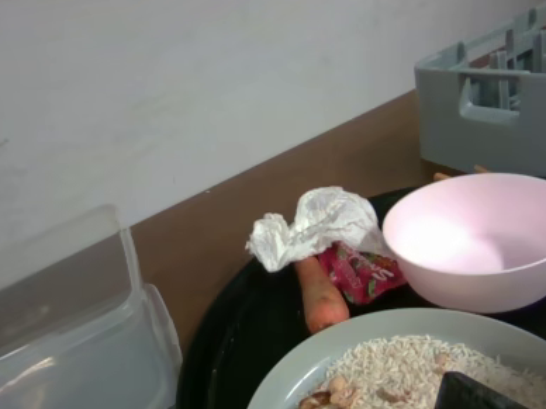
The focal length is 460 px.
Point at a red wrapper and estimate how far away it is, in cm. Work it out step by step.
Pixel: (365, 273)
Endpoints: (350, 247), (376, 297)
Apparent size = sqrt((376 - 350)^2 + (297 - 247)^2) = 56 px
True size ≈ 4.7 cm
Depth = focal length * true size / apparent size = 460 * 4.7 / 56 = 38.6 cm
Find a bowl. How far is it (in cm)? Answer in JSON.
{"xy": [480, 231], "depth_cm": 35.4}
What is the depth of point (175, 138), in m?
0.618
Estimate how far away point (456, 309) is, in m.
0.308
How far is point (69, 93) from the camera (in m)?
0.556
